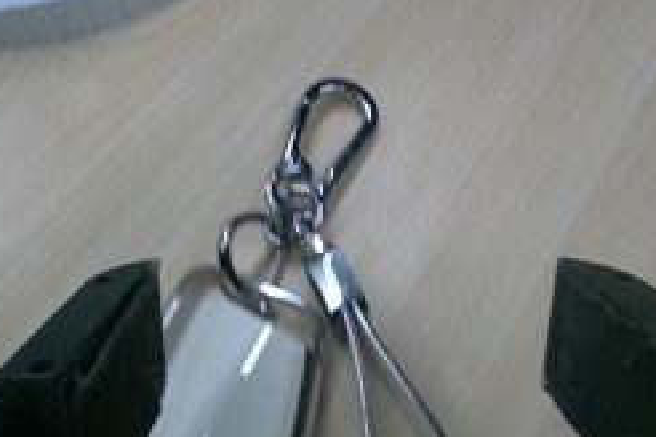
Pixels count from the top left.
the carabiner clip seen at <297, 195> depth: 15 cm.
